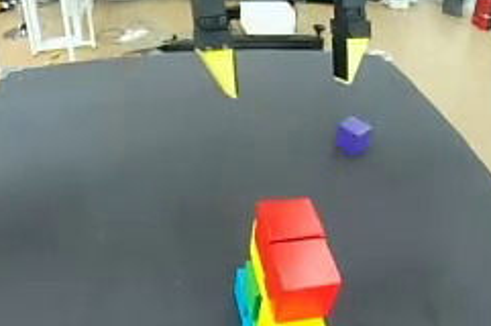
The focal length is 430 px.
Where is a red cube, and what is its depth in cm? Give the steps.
Pixel: (300, 269)
Endpoints: (297, 240), (309, 319)
Span in pixels = √((309 - 297)² + (319 - 240)²) = 80 px
Physical span ≈ 4.0 cm
Distance = focal length · physical span / span in pixels = 430 · 4.0 / 80 = 21.5 cm
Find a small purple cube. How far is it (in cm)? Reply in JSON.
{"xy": [355, 131], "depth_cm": 45.8}
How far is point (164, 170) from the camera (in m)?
0.455
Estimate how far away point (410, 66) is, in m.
2.571
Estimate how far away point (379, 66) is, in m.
0.664
